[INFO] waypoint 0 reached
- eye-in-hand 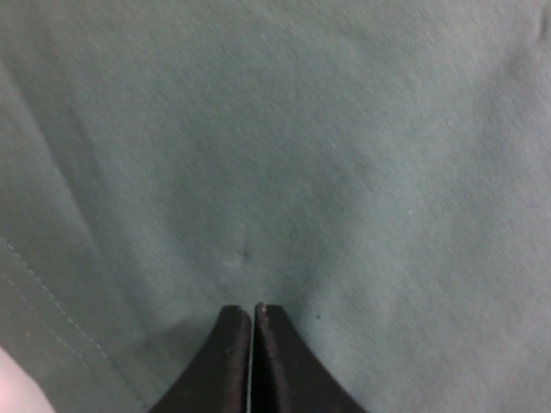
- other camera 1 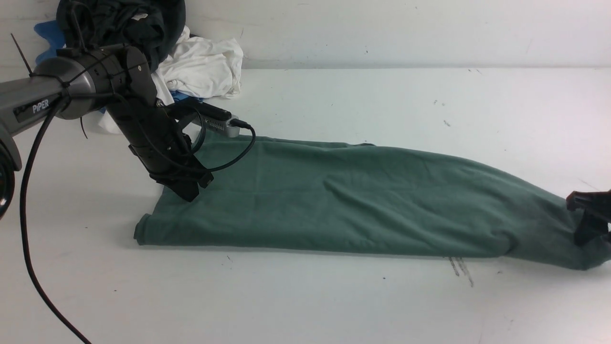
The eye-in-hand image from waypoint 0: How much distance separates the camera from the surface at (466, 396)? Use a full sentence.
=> Relative to the camera, the surface at (466, 396) sits at a depth of 5.3 inches.
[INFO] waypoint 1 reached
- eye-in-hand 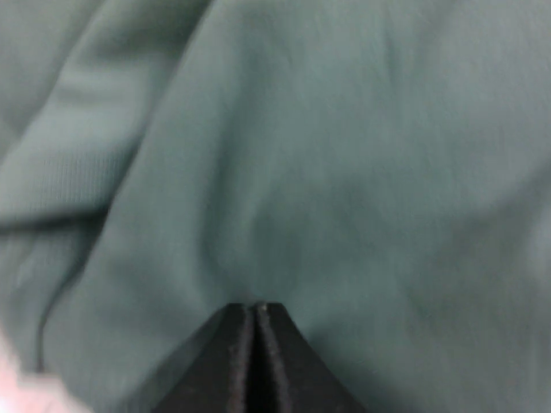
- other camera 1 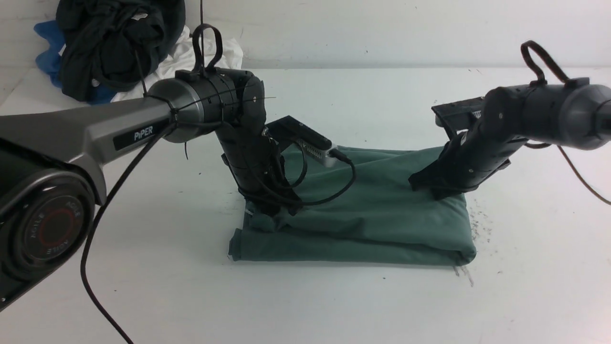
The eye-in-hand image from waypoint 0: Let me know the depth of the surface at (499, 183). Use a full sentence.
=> The range from the camera to the surface at (499, 183) is 5.0 inches.
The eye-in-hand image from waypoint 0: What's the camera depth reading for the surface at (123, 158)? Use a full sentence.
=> The camera sees the surface at (123, 158) at a depth of 4.5 inches.
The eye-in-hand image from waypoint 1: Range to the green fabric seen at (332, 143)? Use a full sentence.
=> Judging by eye, the green fabric seen at (332, 143) is 4.5 inches from the camera.
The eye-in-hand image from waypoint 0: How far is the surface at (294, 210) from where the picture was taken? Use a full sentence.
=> The estimated depth of the surface at (294, 210) from the camera is 4.7 inches.
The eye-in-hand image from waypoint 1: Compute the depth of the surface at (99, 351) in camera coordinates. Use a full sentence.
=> The z-distance from the camera to the surface at (99, 351) is 4.5 inches.
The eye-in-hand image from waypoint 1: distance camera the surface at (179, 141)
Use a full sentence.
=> The depth of the surface at (179, 141) is 4.3 inches.
